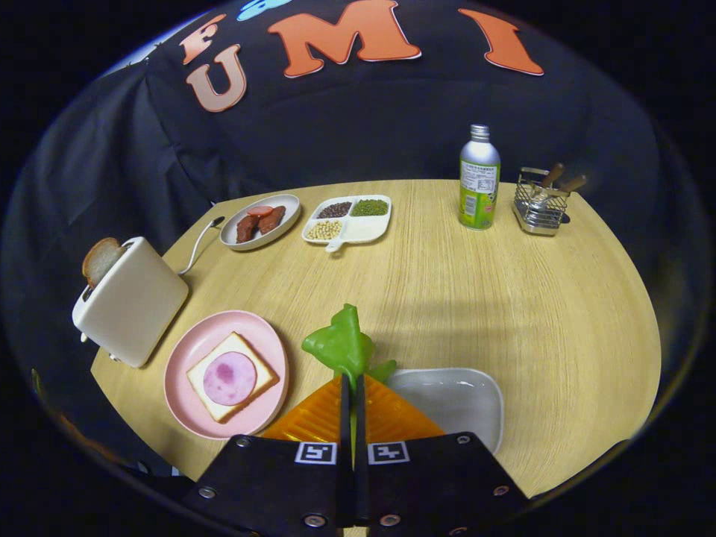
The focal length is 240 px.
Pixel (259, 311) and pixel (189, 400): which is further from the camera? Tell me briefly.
Of pixel (259, 311) and pixel (189, 400), the more distant from the viewpoint is pixel (259, 311).
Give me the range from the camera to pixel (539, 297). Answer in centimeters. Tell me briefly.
In this image, the depth of pixel (539, 297) is roughly 24.8 cm.
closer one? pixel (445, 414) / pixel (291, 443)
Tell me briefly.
Of pixel (445, 414) and pixel (291, 443), the lower depth value goes to pixel (291, 443).
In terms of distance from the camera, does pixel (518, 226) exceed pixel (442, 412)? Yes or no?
yes
